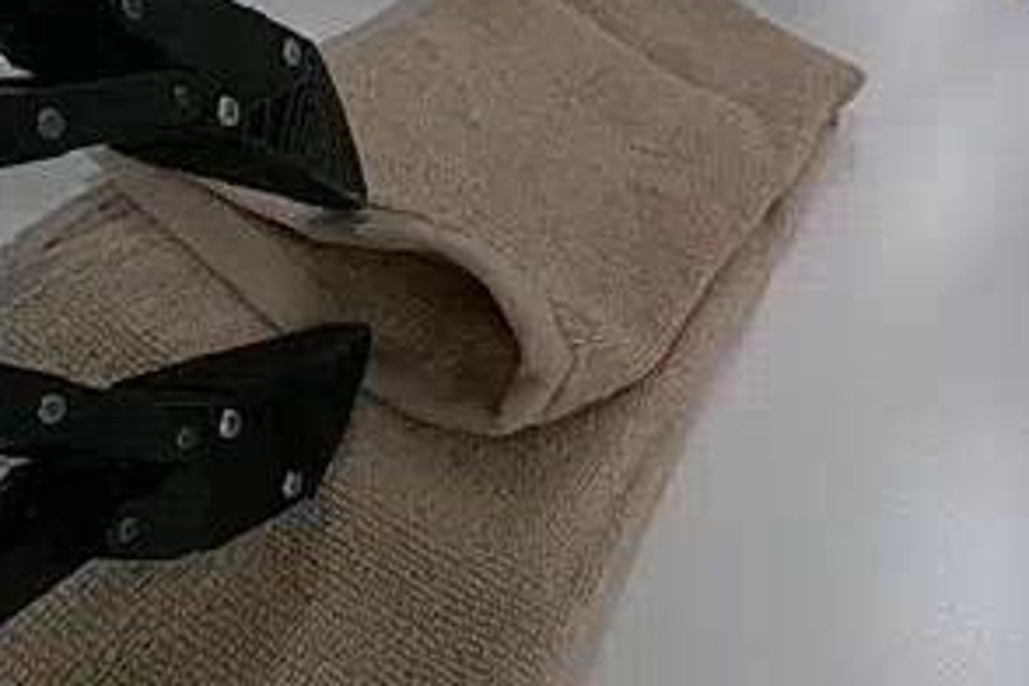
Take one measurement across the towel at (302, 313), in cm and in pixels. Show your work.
Physical size ≈ 17.4 cm
Edges: (68, 203), (660, 482)
Apparent size = √((660 − 68)² + (482 − 203)²) = 654 px
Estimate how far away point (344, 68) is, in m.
0.27
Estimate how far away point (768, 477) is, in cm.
22.3
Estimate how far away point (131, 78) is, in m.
0.12
